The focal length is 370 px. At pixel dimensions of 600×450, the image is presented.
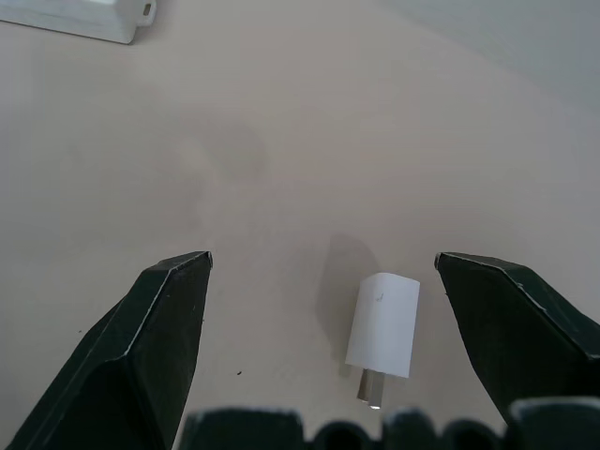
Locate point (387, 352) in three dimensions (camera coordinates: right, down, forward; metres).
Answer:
(0.041, 0.057, 0.163)

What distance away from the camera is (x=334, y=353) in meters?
0.184

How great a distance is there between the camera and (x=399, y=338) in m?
0.165

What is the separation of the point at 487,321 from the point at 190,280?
66mm

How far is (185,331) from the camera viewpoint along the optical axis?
3.13 inches

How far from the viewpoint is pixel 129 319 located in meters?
0.063

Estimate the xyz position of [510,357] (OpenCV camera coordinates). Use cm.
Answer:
(4.2, 2.6, 7.1)

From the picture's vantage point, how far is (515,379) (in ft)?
0.231

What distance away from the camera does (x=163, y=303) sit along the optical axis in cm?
6.8

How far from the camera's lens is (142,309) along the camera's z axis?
0.214ft

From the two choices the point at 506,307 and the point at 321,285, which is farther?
the point at 321,285

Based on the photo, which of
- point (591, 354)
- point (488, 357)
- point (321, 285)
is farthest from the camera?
point (321, 285)

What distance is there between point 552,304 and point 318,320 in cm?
13.2

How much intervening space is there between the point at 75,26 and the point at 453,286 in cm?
25.5

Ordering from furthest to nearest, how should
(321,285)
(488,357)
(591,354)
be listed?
(321,285) → (488,357) → (591,354)

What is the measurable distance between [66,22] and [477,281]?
0.861 feet

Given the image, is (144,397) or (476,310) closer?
(144,397)

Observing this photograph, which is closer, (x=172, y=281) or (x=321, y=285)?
(x=172, y=281)

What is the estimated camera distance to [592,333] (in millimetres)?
60

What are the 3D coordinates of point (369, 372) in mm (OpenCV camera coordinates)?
(35, 69, 171)

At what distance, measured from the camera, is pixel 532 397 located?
0.217 ft

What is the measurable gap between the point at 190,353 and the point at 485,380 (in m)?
0.065
